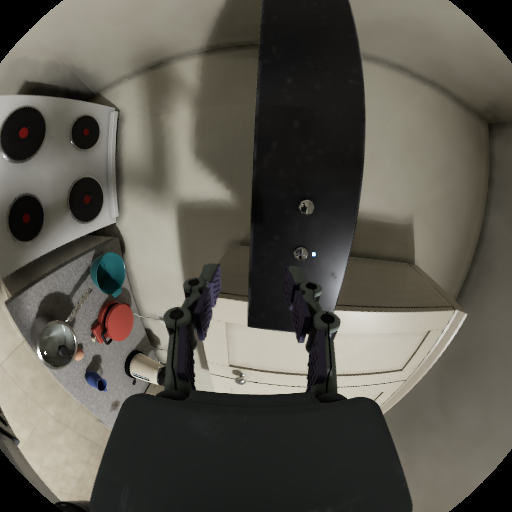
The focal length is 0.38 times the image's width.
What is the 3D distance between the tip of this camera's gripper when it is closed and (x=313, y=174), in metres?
0.124

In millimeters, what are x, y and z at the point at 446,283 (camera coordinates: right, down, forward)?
(949, 137, 620)

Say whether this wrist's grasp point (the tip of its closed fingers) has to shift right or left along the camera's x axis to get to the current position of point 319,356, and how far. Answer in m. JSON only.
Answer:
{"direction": "right", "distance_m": 0.029}

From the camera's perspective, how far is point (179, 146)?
599 mm

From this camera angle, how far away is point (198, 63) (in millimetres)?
450

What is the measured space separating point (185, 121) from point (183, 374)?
0.769 metres

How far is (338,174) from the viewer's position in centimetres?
16.7

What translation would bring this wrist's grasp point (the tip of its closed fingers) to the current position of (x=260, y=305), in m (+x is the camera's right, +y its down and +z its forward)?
(0.008, 0.039, 0.102)

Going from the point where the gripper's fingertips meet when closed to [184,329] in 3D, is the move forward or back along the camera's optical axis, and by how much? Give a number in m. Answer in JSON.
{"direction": "back", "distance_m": 0.056}

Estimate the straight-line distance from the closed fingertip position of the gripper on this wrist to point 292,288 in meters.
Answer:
0.029

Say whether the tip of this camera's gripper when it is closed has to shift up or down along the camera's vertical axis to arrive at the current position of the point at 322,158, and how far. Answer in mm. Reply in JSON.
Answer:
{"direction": "up", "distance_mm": 119}

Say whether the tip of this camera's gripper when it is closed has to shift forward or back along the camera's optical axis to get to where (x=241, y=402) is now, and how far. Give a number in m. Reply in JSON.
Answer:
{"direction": "back", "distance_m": 0.094}

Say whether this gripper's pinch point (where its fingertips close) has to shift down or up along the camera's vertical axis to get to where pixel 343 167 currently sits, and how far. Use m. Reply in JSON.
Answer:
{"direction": "up", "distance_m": 0.111}

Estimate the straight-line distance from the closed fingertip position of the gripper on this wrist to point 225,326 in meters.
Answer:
0.344

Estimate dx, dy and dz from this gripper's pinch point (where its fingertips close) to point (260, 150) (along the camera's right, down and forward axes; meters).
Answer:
(0.007, -0.127, 0.032)

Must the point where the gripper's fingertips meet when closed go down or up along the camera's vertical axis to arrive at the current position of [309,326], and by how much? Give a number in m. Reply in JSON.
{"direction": "down", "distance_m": 0.018}

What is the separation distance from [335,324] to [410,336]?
1.749 feet

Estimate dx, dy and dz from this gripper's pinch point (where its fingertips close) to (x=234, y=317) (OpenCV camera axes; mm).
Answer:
(-46, 117, 286)

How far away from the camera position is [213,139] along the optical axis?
22.69 inches

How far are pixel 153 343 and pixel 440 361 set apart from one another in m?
1.818
